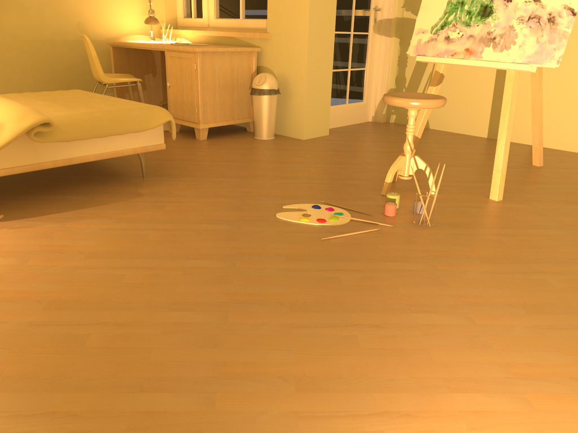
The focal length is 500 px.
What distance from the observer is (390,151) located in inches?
154

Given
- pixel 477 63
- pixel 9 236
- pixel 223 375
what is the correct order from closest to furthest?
pixel 223 375, pixel 9 236, pixel 477 63

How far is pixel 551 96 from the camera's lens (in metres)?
4.14

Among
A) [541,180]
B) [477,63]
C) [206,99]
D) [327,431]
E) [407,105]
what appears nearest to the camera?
[327,431]

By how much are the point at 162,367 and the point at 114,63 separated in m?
4.09

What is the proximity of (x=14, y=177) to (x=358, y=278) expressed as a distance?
2.22m

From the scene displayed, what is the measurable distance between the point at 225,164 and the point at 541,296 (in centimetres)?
219

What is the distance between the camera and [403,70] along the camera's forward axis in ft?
16.4

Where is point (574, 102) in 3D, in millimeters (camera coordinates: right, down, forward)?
(2300, -921, 4034)

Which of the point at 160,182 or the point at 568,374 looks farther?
the point at 160,182

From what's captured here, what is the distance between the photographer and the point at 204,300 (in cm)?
170

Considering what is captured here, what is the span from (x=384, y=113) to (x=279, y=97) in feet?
4.44

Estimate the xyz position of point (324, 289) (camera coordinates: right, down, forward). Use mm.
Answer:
(129, 263, 1798)

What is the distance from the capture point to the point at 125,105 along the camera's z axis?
9.60 ft

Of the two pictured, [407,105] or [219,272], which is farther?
[407,105]

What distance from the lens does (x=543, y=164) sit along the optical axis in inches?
145

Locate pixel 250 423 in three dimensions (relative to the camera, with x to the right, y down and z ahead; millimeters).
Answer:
(-91, 487, 1176)

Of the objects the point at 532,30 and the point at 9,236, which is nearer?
the point at 9,236

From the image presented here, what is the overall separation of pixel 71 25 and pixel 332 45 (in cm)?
238

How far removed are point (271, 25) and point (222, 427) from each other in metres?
3.68

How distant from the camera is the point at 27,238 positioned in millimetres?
2138

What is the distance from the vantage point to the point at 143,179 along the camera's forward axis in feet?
9.91

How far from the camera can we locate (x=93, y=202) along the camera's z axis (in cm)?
260
